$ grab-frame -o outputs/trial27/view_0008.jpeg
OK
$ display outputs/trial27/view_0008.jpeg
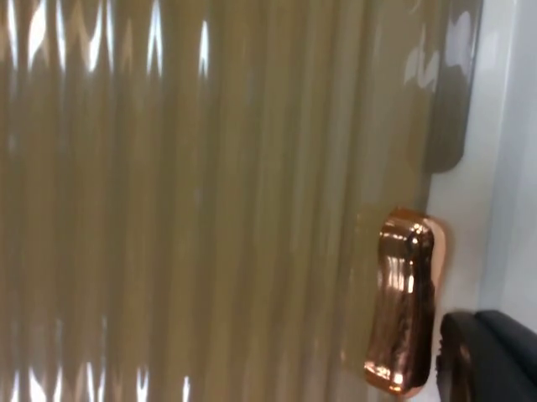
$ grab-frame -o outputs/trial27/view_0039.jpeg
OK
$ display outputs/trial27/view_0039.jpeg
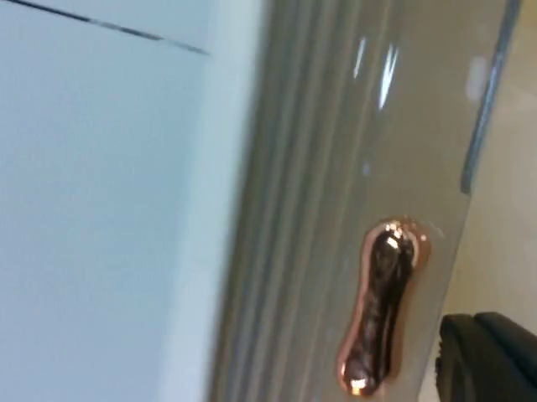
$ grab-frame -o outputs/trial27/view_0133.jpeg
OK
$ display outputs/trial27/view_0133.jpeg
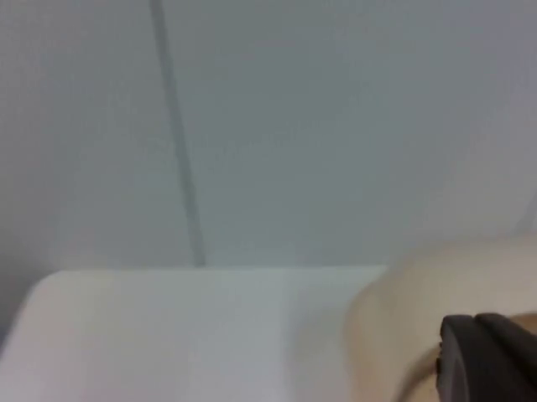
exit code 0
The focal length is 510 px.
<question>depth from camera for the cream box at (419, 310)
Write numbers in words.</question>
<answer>three hundred fifty-five millimetres</answer>
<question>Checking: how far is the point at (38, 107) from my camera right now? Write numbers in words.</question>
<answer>five hundred five millimetres</answer>
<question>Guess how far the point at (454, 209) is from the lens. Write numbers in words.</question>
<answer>five hundred ninety-four millimetres</answer>
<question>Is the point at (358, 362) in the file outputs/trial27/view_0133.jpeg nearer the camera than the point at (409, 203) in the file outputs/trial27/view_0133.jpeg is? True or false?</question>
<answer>true</answer>
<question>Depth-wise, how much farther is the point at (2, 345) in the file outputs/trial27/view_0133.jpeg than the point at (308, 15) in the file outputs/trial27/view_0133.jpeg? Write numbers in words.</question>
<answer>three hundred sixty-nine millimetres</answer>
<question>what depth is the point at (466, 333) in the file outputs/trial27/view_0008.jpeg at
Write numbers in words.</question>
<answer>one hundred fourteen millimetres</answer>
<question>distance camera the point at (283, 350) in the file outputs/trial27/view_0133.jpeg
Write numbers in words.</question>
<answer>five hundred ninety-one millimetres</answer>
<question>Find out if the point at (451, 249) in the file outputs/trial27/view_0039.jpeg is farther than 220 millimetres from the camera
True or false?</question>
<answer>true</answer>
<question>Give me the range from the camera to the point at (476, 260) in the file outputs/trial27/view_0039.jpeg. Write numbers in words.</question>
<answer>three hundred sixty-four millimetres</answer>
